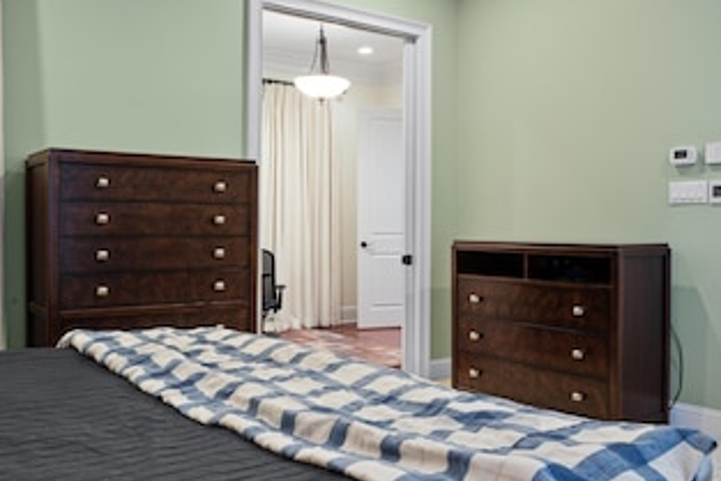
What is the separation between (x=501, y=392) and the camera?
4.07 metres

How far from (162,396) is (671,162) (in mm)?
3253

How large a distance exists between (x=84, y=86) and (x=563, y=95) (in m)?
2.73

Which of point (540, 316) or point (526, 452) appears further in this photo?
point (540, 316)

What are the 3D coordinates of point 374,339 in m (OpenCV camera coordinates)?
(0.14, 0.96, 7.13)

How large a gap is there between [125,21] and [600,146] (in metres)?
2.70

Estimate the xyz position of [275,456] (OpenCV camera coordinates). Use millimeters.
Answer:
(-125, 319, 1085)

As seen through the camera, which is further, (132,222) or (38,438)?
(132,222)

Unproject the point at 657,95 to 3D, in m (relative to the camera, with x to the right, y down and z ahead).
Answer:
(1.61, -0.78, 3.95)

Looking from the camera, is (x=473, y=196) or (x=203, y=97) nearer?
(x=203, y=97)

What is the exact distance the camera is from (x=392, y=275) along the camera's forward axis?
26.3 ft

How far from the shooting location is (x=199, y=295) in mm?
3473

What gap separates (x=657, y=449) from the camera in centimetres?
109

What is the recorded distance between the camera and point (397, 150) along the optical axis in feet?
26.6

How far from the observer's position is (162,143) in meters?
3.89

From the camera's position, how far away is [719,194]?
3.65m

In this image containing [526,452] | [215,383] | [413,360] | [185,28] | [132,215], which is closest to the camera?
[526,452]

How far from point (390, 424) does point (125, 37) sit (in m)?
3.15

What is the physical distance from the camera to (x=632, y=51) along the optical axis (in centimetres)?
407

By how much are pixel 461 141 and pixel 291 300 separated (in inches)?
125

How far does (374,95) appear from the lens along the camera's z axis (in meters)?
8.23

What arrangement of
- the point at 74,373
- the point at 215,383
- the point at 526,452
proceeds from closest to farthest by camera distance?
the point at 526,452, the point at 215,383, the point at 74,373

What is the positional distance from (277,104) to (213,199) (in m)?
4.26
